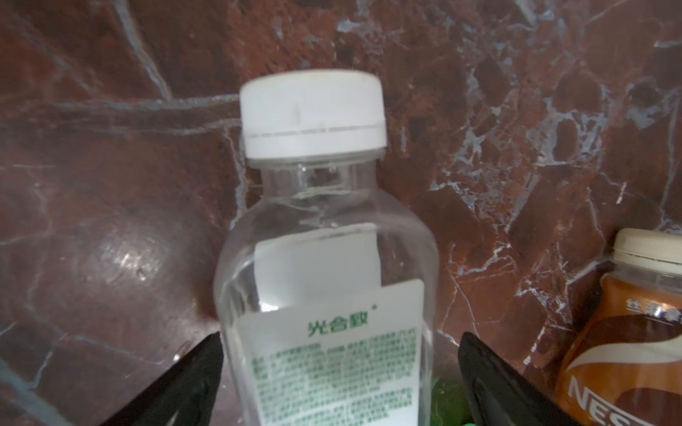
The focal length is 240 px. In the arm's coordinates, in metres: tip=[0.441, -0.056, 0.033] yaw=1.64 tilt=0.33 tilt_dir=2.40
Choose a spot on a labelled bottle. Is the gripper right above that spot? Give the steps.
Labelled bottle: at (325, 280)
Spot straight below the gripper: (337, 350)
Gap right in the image ≈ -0.008 m
Gap up in the image ≈ 0.041 m
Image right, in the arm's axes = (cos(yaw), sin(yaw)) = (cos(1.64), sin(1.64)) = (-0.069, 0.998)
Image up, in the arm's axes = (-sin(yaw), cos(yaw)) = (-0.998, -0.069)
Move = gap right × image right + gap up × image up = -0.008 × (-0.069, 0.998) + 0.041 × (-0.998, -0.069) = (-0.040, -0.011) m
New position = tip + move = (0.441, -0.056) + (-0.040, -0.011) = (0.401, -0.067) m
Length of the move = √((-0.040)² + (-0.011)²) = 0.041 m
Lined up (within 0.02 m)? 0.041 ≥ 0.02, so no
